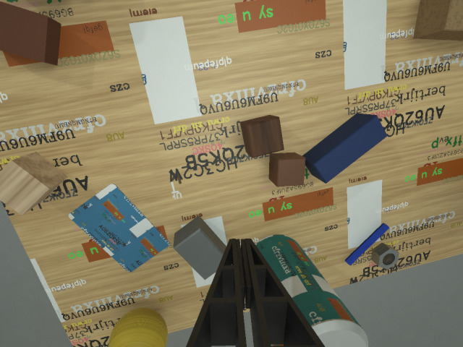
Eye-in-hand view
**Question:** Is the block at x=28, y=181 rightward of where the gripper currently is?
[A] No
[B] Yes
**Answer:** A

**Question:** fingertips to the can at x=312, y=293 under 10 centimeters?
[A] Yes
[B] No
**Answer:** A

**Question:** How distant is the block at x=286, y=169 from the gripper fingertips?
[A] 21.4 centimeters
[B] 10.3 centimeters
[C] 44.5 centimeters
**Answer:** B

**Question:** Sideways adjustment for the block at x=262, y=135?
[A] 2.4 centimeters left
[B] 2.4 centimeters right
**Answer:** B

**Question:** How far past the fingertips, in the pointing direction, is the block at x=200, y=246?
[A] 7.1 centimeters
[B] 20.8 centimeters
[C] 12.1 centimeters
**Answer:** A

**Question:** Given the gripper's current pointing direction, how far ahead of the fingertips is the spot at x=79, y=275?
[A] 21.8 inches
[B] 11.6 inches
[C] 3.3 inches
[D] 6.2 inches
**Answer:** C

